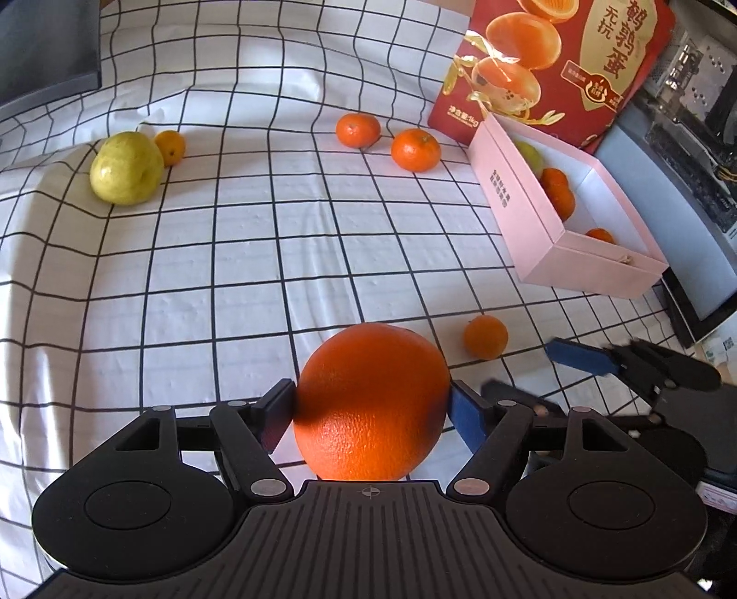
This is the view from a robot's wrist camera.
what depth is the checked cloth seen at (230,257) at I'd estimate 225 millimetres.
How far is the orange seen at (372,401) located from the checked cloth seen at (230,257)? Straight line: 162 millimetres.
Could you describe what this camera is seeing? A black gripper is closed around an orange fruit above a white cloth with a dark grid pattern. More round fruits, orange and yellowish-green, are scattered on the cloth, and some sit inside a pink open box at the right. Behind the box there is a red package with Chinese writing, and parts of other robotic equipment are visible along the right side.
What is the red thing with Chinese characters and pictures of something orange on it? A printed food package
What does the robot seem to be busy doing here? Picking up fruit, probably to box it
